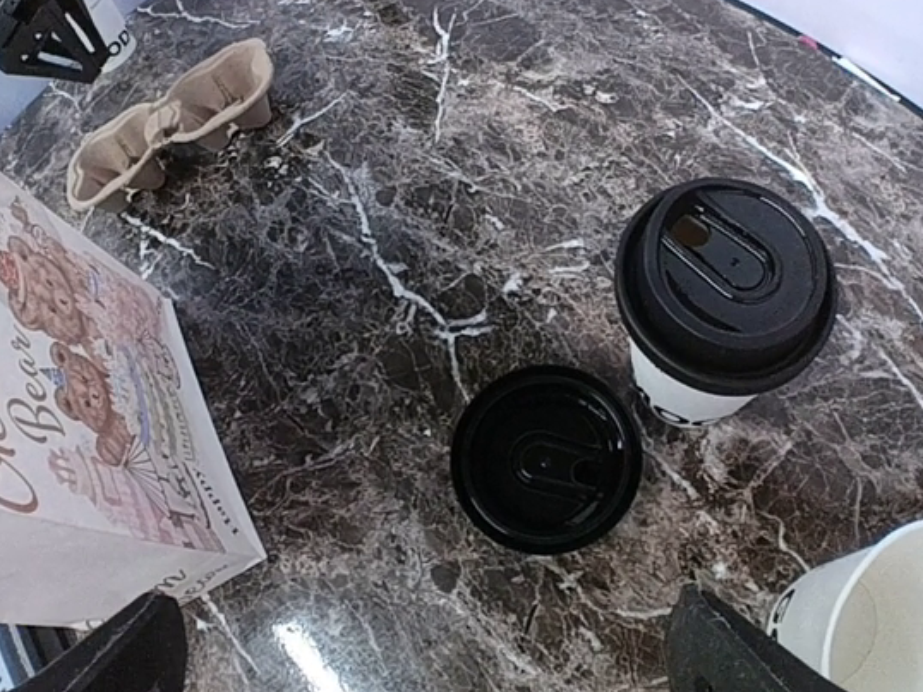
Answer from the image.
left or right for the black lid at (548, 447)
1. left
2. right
2
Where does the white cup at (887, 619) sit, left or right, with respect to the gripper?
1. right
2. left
1
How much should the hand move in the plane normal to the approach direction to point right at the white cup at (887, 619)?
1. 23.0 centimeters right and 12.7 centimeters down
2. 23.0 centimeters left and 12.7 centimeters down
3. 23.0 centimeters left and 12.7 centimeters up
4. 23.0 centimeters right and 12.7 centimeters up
1
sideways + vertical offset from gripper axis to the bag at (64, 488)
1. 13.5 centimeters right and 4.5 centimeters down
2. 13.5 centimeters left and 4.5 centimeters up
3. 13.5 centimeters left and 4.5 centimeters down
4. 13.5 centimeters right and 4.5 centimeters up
3
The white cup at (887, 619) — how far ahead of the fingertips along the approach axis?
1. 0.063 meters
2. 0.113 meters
1
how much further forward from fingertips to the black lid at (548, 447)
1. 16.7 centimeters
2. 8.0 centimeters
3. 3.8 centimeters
1
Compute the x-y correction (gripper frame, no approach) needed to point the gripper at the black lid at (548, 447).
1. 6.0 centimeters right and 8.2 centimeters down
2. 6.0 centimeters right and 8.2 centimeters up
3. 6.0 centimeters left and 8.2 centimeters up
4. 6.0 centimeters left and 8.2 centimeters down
1
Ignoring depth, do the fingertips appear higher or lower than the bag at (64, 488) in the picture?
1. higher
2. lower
2
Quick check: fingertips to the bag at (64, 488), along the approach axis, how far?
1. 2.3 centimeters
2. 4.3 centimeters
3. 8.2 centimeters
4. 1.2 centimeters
3
